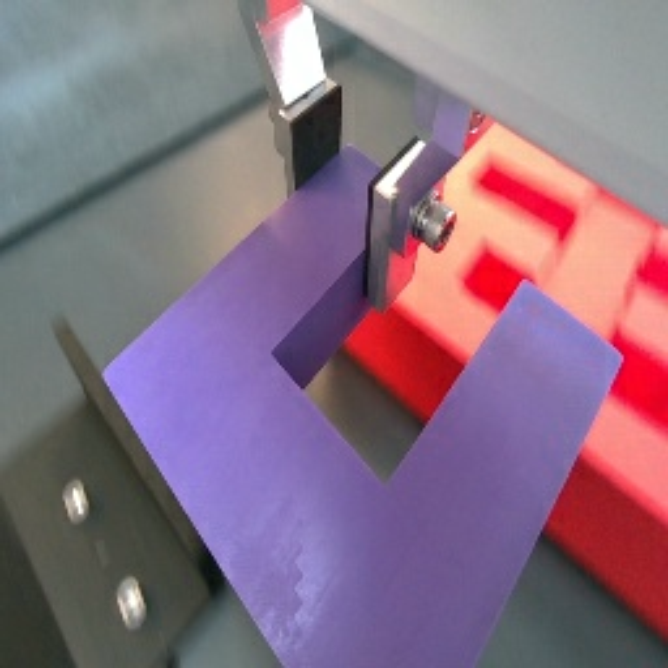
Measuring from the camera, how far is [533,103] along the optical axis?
6.3 centimetres

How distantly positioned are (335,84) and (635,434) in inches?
6.39

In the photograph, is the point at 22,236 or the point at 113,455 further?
the point at 22,236

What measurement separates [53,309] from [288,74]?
0.228m

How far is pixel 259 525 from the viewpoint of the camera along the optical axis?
0.095 meters

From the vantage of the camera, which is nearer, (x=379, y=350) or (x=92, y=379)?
(x=92, y=379)

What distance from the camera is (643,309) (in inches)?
8.19

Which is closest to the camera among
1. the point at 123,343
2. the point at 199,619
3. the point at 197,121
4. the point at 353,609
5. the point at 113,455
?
the point at 353,609

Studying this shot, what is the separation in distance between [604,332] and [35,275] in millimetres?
364

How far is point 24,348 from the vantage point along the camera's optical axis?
25.6 cm

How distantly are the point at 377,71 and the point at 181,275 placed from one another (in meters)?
0.314

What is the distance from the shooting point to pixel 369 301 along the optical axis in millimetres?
149

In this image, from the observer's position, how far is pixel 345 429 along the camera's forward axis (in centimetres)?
23.0

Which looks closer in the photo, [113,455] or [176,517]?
[176,517]

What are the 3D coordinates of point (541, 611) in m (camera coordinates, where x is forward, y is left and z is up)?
(0.184, -0.098, -0.096)

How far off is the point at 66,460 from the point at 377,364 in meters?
0.172

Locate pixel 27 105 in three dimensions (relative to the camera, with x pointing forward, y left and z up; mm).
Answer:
(313, 232, 133)

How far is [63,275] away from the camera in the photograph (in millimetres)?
289

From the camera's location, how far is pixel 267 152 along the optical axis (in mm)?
377

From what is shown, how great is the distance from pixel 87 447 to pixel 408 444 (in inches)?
6.80

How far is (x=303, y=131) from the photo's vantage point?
0.137 meters

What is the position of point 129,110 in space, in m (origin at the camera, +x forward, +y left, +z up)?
(0.352, 0.172, 0.146)

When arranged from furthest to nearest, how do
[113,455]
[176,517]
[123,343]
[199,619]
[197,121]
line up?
[197,121] → [123,343] → [113,455] → [199,619] → [176,517]
